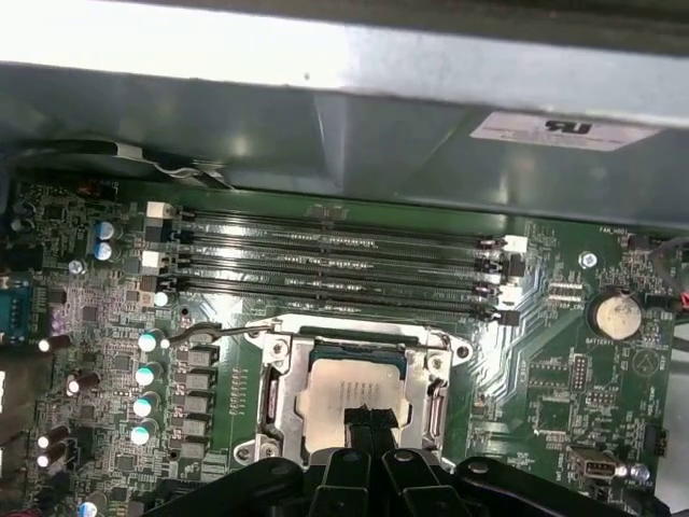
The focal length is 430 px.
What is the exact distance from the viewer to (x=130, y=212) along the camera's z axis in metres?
0.193

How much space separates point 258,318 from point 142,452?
0.083 m

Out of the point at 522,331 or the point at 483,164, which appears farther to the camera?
the point at 522,331

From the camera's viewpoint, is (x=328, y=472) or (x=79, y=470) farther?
(x=79, y=470)

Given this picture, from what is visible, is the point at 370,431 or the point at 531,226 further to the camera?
the point at 531,226

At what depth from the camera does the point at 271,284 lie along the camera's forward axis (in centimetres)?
19.3

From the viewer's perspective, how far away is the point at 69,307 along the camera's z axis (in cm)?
19.4

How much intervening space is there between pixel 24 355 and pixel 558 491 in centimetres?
20.6

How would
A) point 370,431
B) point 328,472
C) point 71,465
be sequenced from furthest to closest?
1. point 71,465
2. point 370,431
3. point 328,472

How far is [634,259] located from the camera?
0.194 m

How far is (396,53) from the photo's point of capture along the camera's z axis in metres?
0.042

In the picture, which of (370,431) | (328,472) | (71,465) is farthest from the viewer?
(71,465)

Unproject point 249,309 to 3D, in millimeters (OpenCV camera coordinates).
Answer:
(-43, 21, 194)

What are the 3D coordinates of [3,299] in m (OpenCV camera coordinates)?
(-0.150, 0.016, 0.185)

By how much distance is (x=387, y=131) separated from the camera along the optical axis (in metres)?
0.094

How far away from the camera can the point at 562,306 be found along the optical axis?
0.194 m

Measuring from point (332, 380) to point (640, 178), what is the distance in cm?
13.5

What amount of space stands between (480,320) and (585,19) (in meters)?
0.165

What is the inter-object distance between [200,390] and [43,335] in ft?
0.253

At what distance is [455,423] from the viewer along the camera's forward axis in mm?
196

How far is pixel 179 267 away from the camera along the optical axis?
0.609 feet

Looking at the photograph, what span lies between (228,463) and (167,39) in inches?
7.70

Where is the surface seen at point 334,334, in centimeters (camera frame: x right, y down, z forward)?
(-0.5, 3.2, 19.2)
